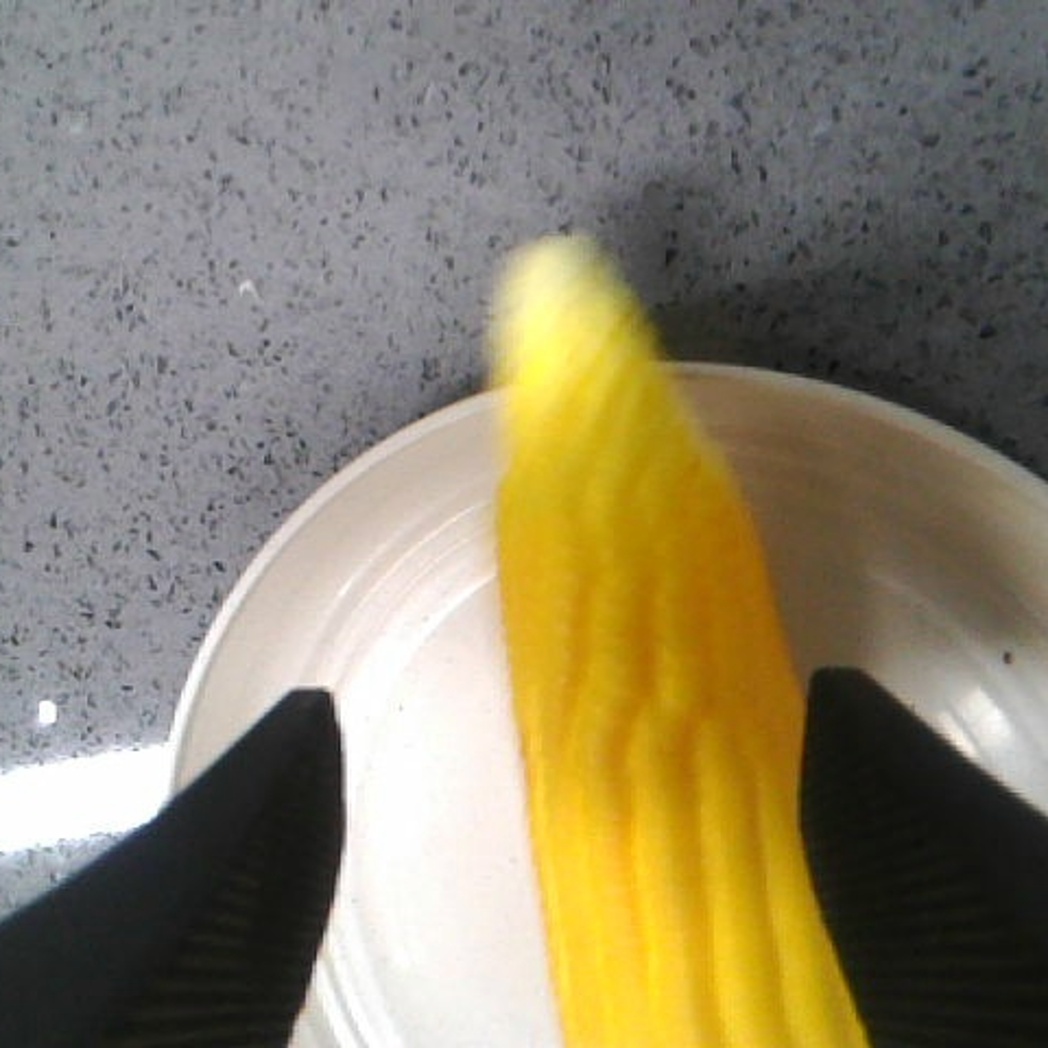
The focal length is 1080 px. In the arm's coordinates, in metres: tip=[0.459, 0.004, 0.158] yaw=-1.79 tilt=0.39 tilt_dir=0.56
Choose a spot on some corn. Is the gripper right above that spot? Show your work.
Corn: at (656, 693)
Where the gripper would land: (636, 662)
Offset right in the picture ≈ 0.003 m
Offset up in the picture ≈ -0.003 m
Picture right, in the arm's axes = (cos(yaw), sin(yaw)) = (cos(-1.79), sin(-1.79)) = (-0.217, -0.976)
Picture up, in the arm's axes = (-sin(yaw), cos(yaw)) = (0.976, -0.217)
Move = offset right × picture right + offset up × picture up = 0.003 × (-0.217, -0.976) + (-0.003) × (0.976, -0.217) = (-0.004, -0.002) m
Target = tip + move = (0.459, 0.004) + (-0.004, -0.002) = (0.455, 0.002) m
Length of the move = √((-0.004)² + (-0.002)²) = 0.004 m
Lined up (within 0.02 m)? 0.004 < 0.02, so yes
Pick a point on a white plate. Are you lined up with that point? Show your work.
White plate: at (933, 568)
Where the gripper would land: (636, 662)
Offset right in the picture ≈ 0.042 m
Offset up in the picture ≈ 0.009 m
Picture right, in the arm's axes = (cos(yaw), sin(yaw)) = (cos(-1.79), sin(-1.79)) = (-0.217, -0.976)
Picture up, in the arm's axes = (-sin(yaw), cos(yaw)) = (0.976, -0.217)
Move = offset right × picture right + offset up × picture up = 0.042 × (-0.217, -0.976) + 0.009 × (0.976, -0.217) = (0.000, -0.043) m
Target = tip + move = (0.459, 0.004) + (0.000, -0.043) = (0.459, -0.039) m
Length of the move = √(0.000² + (-0.043)²) = 0.043 m
Lined up (within 0.02 m)? 0.043 ≥ 0.02, so no
